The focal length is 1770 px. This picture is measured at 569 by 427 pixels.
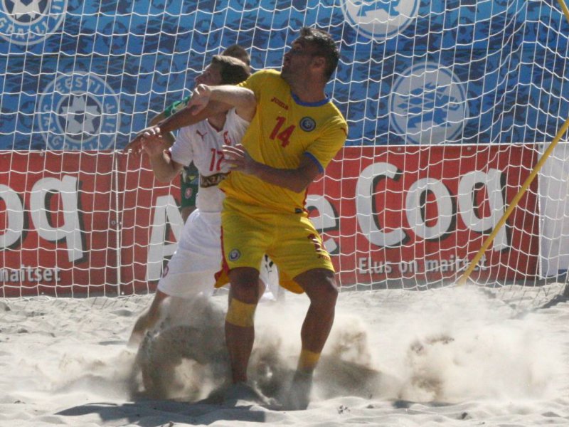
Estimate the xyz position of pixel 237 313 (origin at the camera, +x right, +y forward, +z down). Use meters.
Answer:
(-0.20, 7.61, 0.43)

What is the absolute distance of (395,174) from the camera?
17.5 meters

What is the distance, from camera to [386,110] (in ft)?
71.9

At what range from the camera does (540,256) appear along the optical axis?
17.5m

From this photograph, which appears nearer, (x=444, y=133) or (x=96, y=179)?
(x=96, y=179)

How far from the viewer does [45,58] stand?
22.4m

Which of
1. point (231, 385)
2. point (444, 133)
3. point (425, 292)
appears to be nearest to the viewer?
point (231, 385)

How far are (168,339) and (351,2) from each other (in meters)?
14.1

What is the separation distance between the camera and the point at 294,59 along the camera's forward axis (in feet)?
25.8

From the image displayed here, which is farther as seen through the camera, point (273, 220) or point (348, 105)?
point (348, 105)

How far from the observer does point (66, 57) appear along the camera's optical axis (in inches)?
883

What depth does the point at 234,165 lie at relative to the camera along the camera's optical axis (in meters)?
7.43

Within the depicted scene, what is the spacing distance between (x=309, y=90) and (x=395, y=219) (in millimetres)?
9656

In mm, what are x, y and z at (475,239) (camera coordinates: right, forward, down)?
(1869, 17344, 254)

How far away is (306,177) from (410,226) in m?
9.86

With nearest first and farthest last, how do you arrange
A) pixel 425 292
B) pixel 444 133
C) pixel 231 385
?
pixel 231 385 → pixel 425 292 → pixel 444 133

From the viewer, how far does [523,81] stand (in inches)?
864

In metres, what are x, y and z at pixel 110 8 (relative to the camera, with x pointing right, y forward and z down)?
(-2.20, 22.45, -2.59)

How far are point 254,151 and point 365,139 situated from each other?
530 inches

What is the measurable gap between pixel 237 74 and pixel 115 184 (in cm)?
818

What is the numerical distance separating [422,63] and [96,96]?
13.9ft

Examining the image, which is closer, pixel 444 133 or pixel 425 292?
pixel 425 292

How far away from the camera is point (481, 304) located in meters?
14.6
